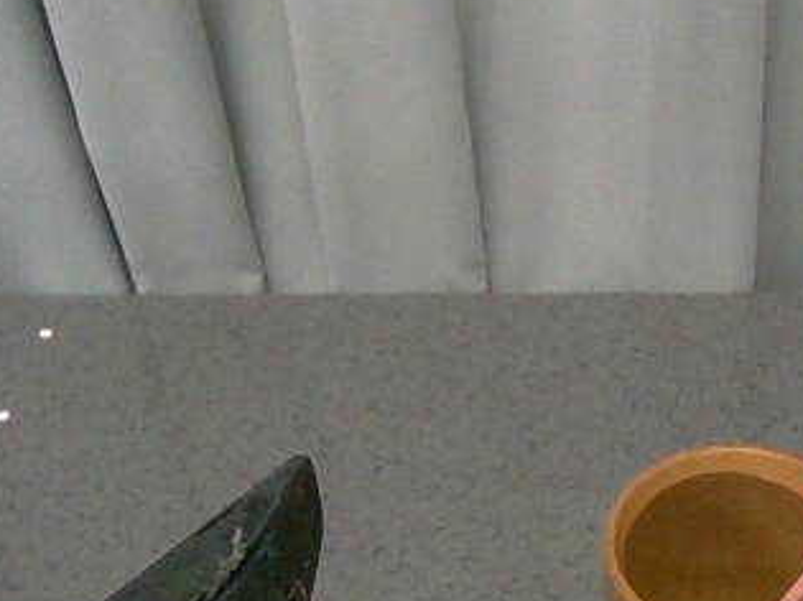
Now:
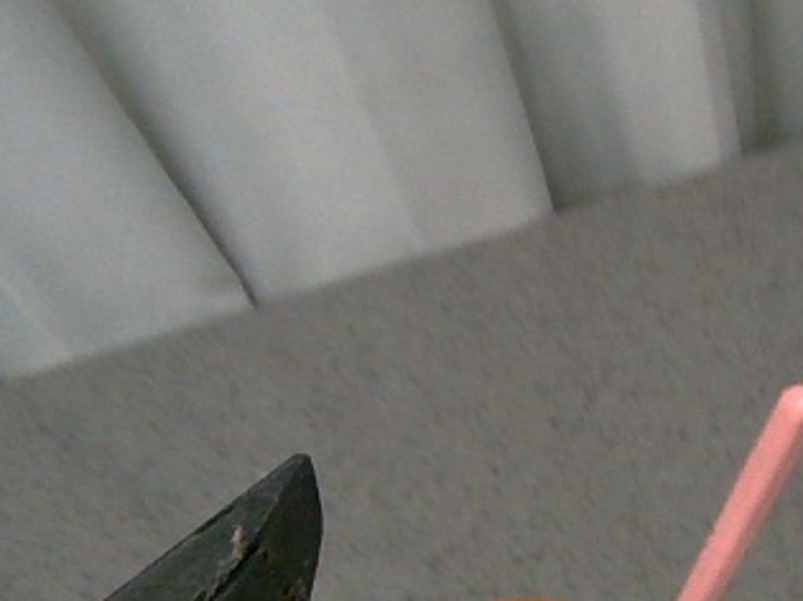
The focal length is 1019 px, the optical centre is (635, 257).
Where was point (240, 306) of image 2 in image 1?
[480, 290]
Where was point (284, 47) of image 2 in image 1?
[606, 87]
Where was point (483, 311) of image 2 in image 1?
[685, 343]
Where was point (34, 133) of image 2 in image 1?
[405, 95]
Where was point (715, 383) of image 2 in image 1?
out of view
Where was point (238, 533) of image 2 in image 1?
on the gripper
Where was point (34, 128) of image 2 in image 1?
[407, 91]
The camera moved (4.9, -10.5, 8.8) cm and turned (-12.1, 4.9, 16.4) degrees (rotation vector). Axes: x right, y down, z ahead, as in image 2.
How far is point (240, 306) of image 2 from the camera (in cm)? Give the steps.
Same point in image 1: (480, 290)
Lens distortion: small
Without the rotation = (480, 290) rotated by (12.1, -4.9, -16.4) degrees = (373, 131)
Parallax in y = 131 − 306 = -175 px
Pixels from centre = 131 − 257 = -126 px
Depth = (focal length × move down − pixels from centre × move ahead) / parallax = (1019 × (-10.5) − (-126) × 8.8) / (-175) = (-10699.5 − (-1108.8)) / (-175) = -9590.7 / (-175) = 54.8 cm
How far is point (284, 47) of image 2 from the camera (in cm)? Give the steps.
Same point in image 1: (606, 87)
Lens distortion: small
Without the rotation = (606, 87) rotated by (12.1, -4.9, -16.4) degrees = (433, -116)
Parallax in y = -116 − 47 = -163 px
Pixels from centre = -116 − 257 = -373 px
Depth = (focal length × move down − pixels from centre × move ahead) / parallax = (1019 × (-10.5) − (-373) × 8.8) / (-163) = (-10699.5 − (-3282.4)) / (-163) = -7417.1 / (-163) = 45.5 cm
